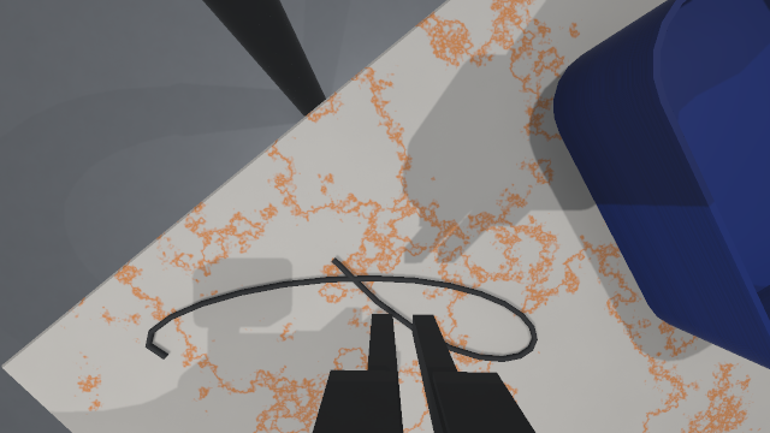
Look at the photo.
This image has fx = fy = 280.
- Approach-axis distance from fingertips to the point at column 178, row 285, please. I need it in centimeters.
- Approximately 3.8 cm.
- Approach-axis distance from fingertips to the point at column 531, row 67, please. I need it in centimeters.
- Approximately 4.6 cm.
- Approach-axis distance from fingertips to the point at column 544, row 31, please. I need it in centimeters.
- Approximately 4.6 cm.
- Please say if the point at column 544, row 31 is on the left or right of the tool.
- Right.
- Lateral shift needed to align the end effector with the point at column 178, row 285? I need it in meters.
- 0.132 m left.
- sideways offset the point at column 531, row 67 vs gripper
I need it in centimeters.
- 8.0 cm right.
